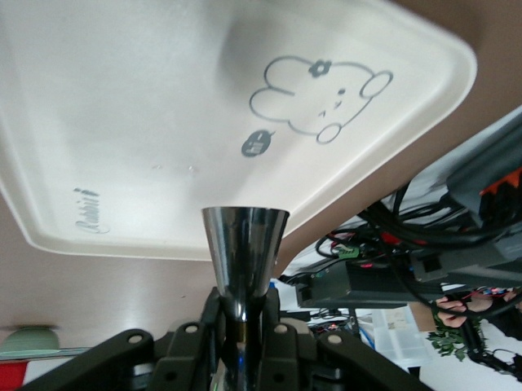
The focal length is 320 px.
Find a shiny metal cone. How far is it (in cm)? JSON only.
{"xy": [243, 235], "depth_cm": 13.4}
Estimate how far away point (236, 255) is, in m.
0.136
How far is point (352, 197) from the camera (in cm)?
28.0
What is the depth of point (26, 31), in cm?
12.0
